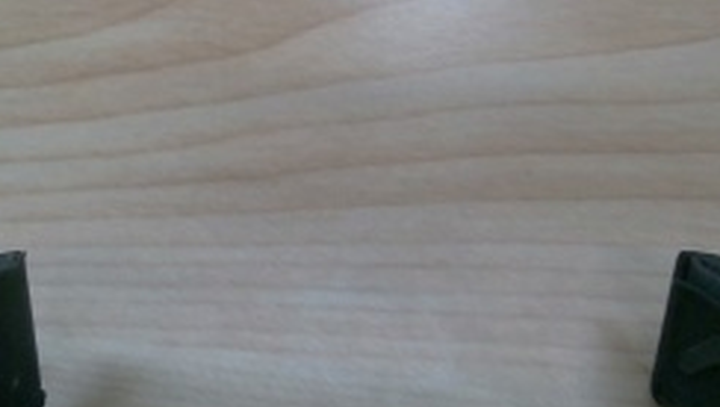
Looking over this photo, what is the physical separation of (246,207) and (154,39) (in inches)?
1.88

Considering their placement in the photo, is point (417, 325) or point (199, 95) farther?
point (199, 95)

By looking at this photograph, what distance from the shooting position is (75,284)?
0.11 metres

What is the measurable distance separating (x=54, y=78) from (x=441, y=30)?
0.08m

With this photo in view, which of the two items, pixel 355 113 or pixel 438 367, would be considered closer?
pixel 438 367

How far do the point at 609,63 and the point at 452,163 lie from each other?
0.04 metres

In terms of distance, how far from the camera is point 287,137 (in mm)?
124

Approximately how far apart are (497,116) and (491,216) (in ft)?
0.07

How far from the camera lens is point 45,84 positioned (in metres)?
0.13

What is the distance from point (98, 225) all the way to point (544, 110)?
87mm

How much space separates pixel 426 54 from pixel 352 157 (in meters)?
0.03

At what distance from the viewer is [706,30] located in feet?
0.46

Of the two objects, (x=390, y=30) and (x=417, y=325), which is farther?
(x=390, y=30)

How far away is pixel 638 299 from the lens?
0.11 m

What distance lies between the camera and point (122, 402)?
9.7cm

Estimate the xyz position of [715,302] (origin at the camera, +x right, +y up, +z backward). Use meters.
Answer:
(0.040, -0.011, -0.077)

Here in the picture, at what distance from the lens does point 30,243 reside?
111 mm

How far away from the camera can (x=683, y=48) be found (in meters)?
0.14

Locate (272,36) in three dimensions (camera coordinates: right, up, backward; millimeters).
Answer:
(-19, 35, -137)

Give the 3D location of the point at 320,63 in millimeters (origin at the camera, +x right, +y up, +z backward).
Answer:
(-8, 29, -133)

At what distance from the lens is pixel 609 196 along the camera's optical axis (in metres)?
0.12
